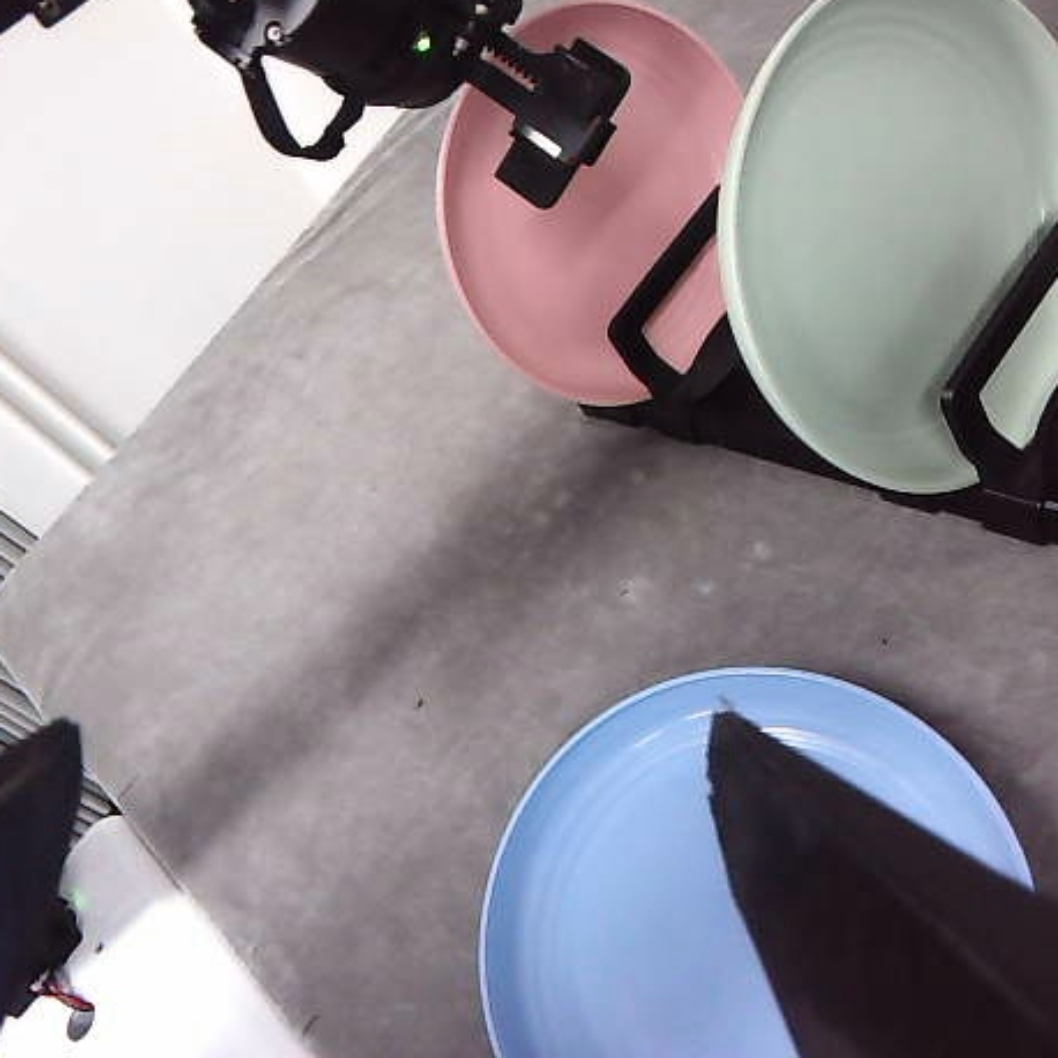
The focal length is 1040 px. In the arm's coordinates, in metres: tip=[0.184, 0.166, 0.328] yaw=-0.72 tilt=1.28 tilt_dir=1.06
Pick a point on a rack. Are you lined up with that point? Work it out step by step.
Rack: at (1008, 470)
Going straight down, the gripper lands: below the picture
Gap right in the picture ≈ 0.109 m
Gap up in the picture ≈ 0.244 m
Picture right, in the arm's axes = (cos(yaw), sin(yaw)) = (cos(-0.72), sin(-0.72)) = (0.752, -0.659)
Picture up, in the arm's axes = (-sin(yaw), cos(yaw)) = (0.659, 0.752)
Move = gap right × picture right + gap up × picture up = 0.109 × (0.752, -0.659) + 0.244 × (0.659, 0.752) = (0.243, 0.112) m
Target = tip + move = (0.184, 0.166) + (0.243, 0.112) = (0.427, 0.278) m
Distance to move = √(0.243² + 0.112²) = 0.268 m
Lined up (within 0.02 m)? 0.268 ≥ 0.02, so no
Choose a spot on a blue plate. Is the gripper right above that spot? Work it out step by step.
Blue plate: at (631, 874)
Going straight down, the gripper lands: below the picture
Gap right in the picture ≈ -0.084 m
Gap up in the picture ≈ 0.144 m
Picture right, in the arm's axes = (cos(yaw), sin(yaw)) = (cos(-0.72), sin(-0.72)) = (0.752, -0.659)
Picture up, in the arm's axes = (-sin(yaw), cos(yaw)) = (0.659, 0.752)
Move = gap right × picture right + gap up × picture up = -0.084 × (0.752, -0.659) + 0.144 × (0.659, 0.752) = (0.032, 0.164) m
Target = tip + move = (0.184, 0.166) + (0.032, 0.164) = (0.216, 0.330) m
Distance to move = √(0.032² + 0.164²) = 0.167 m
Lined up (within 0.02 m)? 0.167 ≥ 0.02, so no
